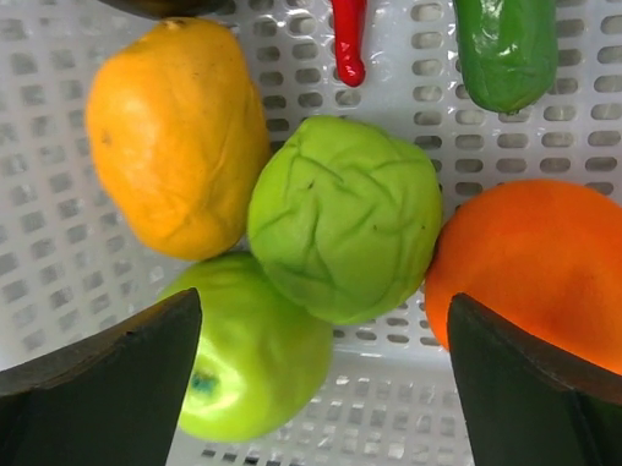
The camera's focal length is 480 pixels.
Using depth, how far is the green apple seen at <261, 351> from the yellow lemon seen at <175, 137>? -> 7.9 centimeters
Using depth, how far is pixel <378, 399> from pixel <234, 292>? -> 9.3 centimeters
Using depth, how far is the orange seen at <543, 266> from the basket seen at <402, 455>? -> 11.2 centimeters
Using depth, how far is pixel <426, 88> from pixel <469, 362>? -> 10.7 centimeters
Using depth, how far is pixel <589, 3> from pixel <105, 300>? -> 20.6 centimeters
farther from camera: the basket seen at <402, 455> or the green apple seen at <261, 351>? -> The basket
